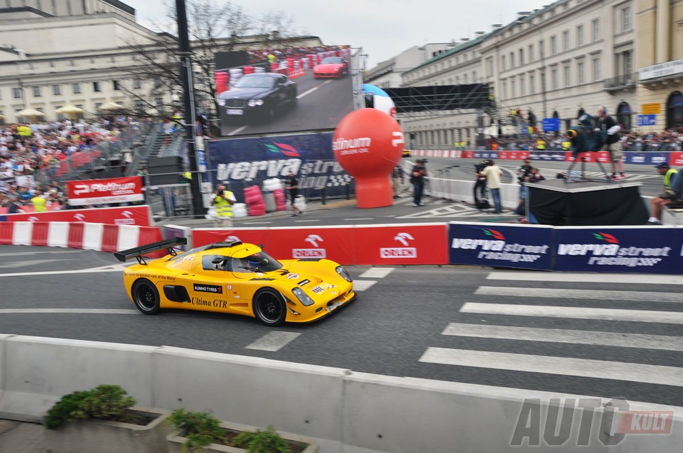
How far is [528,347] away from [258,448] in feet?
14.1

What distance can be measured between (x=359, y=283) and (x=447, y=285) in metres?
1.84

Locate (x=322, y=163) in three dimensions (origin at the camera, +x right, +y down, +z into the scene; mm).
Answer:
(-950, -3121, 27203)

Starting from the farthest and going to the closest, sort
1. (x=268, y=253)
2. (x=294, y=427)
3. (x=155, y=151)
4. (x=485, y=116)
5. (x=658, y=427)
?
(x=485, y=116) > (x=155, y=151) > (x=268, y=253) > (x=294, y=427) > (x=658, y=427)

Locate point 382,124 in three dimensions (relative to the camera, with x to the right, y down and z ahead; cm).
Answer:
(162, -405, 2170)

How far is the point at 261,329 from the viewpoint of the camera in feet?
29.3

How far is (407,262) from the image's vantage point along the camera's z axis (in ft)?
41.9

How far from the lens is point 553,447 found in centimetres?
407

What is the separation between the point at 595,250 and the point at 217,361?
8.47 m

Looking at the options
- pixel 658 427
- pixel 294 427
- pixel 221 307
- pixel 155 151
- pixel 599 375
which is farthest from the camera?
pixel 155 151

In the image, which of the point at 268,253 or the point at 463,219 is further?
the point at 463,219

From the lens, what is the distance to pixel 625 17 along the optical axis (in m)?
47.4

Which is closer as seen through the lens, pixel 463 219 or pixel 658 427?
pixel 658 427

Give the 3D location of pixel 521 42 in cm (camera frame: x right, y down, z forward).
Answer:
(2155, -2213, 6550)

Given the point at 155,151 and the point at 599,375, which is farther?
the point at 155,151

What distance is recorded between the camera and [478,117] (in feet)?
192

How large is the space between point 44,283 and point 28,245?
8.33m

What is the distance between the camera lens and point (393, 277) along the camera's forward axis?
11.9 m

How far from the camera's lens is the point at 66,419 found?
216 inches

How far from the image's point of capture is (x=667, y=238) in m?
10.4

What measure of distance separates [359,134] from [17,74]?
7405 centimetres

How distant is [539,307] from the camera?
29.5ft

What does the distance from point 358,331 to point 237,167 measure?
2004 cm
